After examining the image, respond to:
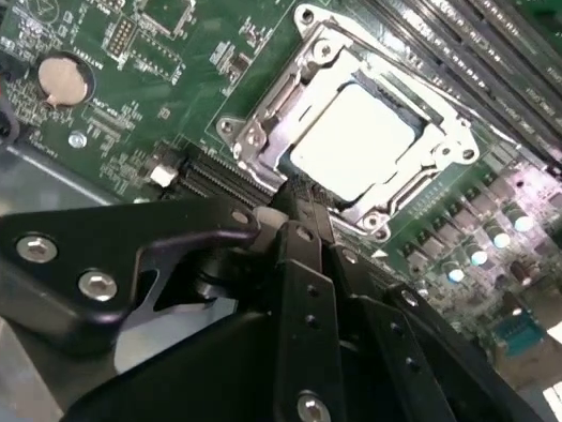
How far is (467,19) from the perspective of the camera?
0.164 meters

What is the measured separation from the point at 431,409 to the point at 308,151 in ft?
0.425

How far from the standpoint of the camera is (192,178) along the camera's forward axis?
0.199 m

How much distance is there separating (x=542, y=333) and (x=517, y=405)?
179 millimetres

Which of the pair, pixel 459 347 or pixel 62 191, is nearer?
pixel 459 347

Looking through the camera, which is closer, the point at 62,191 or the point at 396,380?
the point at 396,380

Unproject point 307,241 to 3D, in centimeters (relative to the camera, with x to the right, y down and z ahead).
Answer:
(0.8, 0.9, 12.3)

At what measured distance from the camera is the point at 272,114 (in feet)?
0.590

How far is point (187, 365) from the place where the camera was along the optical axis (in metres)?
0.067

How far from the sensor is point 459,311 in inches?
9.62

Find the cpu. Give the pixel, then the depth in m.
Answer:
(353, 137), 0.183 m

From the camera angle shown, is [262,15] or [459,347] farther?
[262,15]

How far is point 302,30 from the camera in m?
0.167

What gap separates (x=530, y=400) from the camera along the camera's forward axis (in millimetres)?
226

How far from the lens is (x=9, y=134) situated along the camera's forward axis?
0.184 metres

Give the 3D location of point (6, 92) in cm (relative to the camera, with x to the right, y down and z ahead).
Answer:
(-11.8, -5.1, 18.1)

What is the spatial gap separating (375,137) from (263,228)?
8.4 cm

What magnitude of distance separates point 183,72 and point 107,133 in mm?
46
